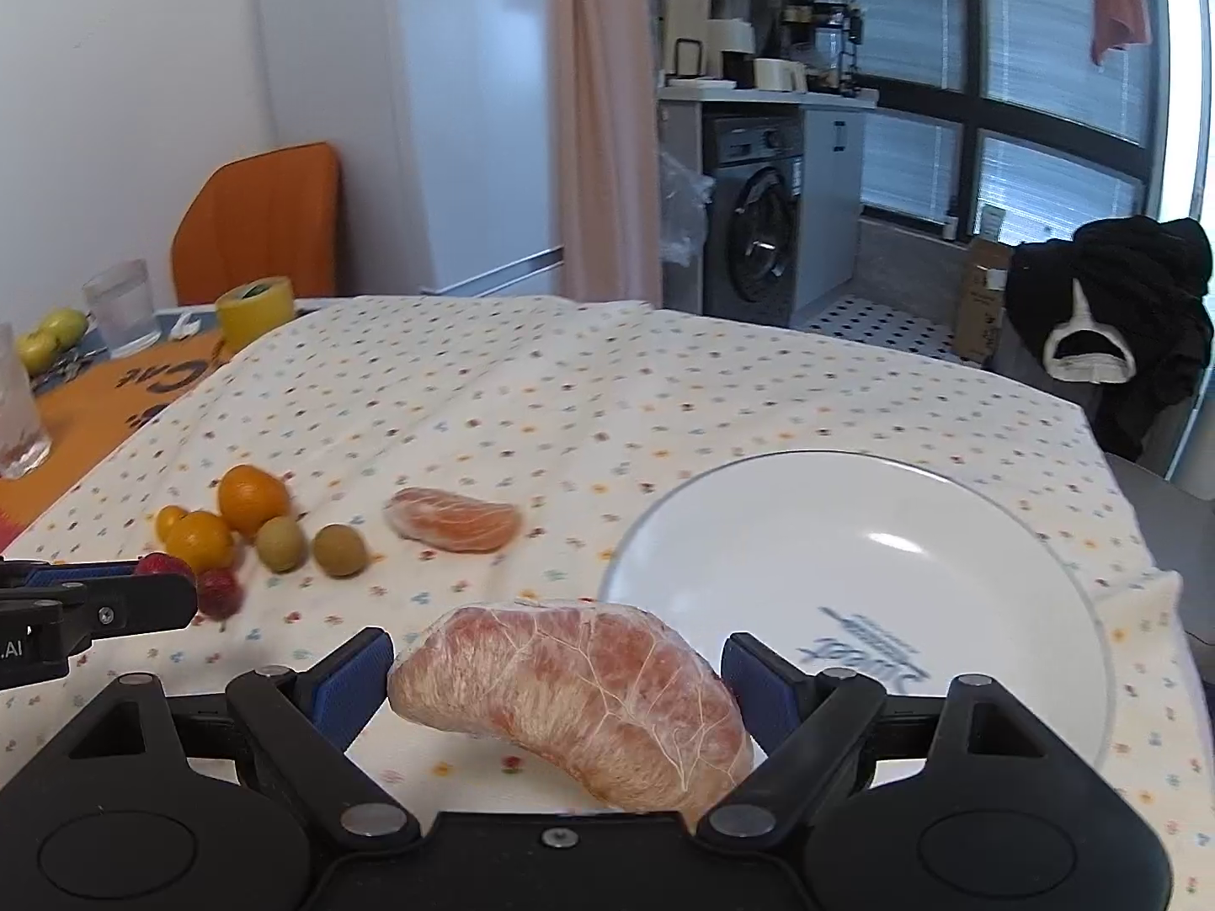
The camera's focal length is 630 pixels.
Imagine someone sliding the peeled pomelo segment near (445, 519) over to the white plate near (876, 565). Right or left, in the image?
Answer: right
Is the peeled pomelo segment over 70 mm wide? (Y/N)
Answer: N
